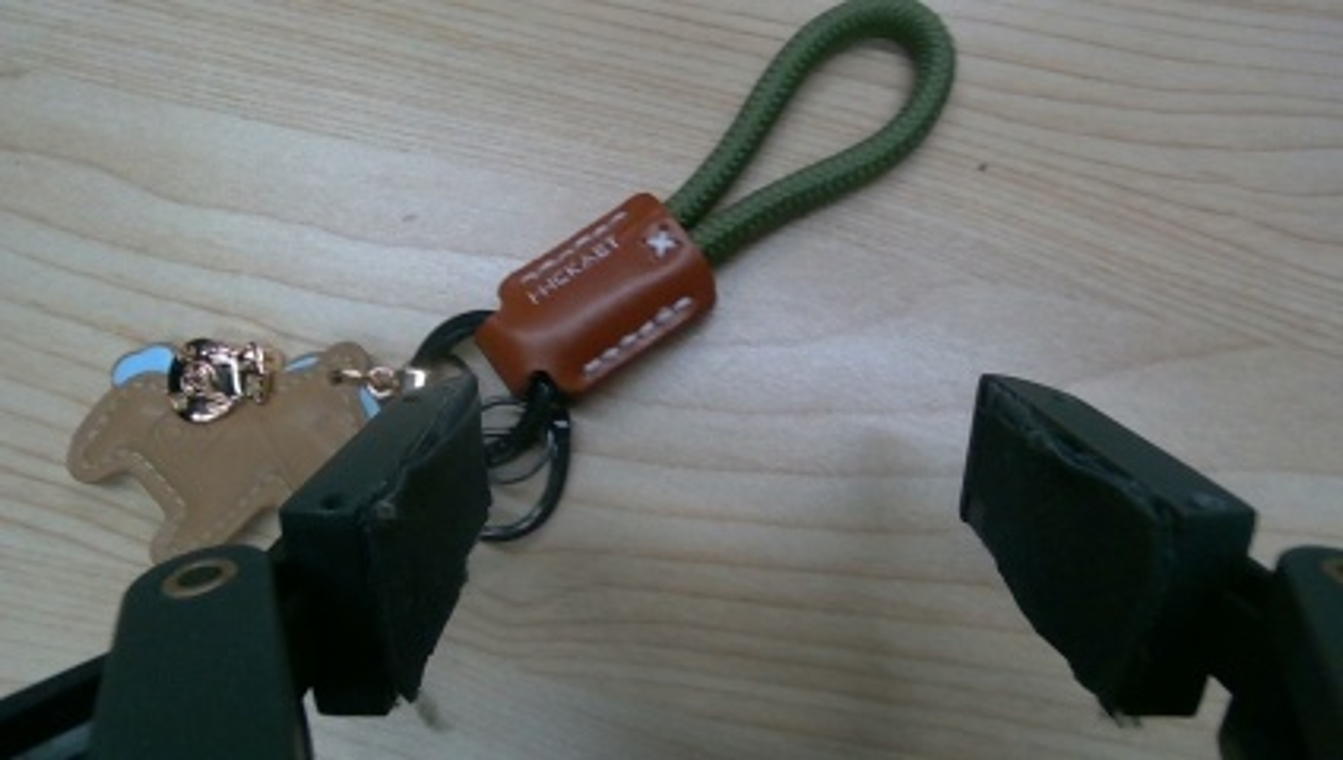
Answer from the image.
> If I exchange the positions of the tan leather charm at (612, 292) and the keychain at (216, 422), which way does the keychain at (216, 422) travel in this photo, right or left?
right
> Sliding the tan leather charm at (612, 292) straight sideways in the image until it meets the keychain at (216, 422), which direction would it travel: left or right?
left
